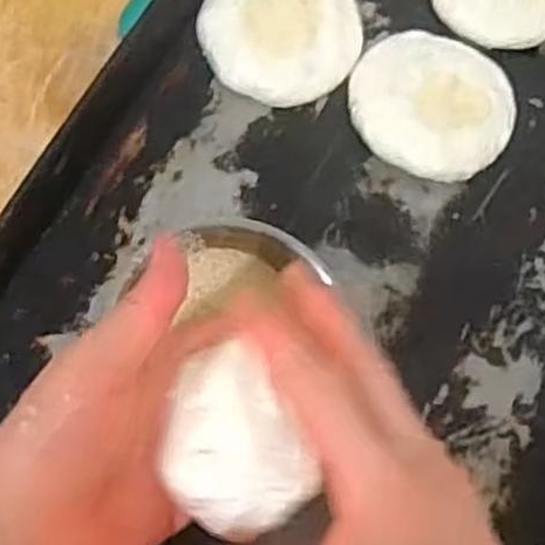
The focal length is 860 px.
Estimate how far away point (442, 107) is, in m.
0.599
